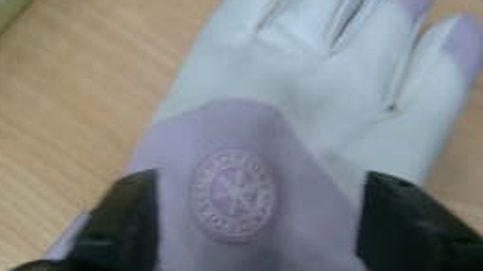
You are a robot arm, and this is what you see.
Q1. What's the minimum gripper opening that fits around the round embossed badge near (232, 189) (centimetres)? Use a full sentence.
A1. To grasp the round embossed badge near (232, 189), the gripper must open about 2.2 centimetres.

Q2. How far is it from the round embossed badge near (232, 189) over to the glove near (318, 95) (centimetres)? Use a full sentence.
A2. Measured point to point, the round embossed badge near (232, 189) and the glove near (318, 95) are 4.6 centimetres apart.

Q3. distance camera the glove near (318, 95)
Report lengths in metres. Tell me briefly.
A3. The glove near (318, 95) sits 0.130 metres from the camera.

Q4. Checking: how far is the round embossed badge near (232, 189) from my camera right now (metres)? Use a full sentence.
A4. Measured from the camera, the round embossed badge near (232, 189) is 0.110 metres away.

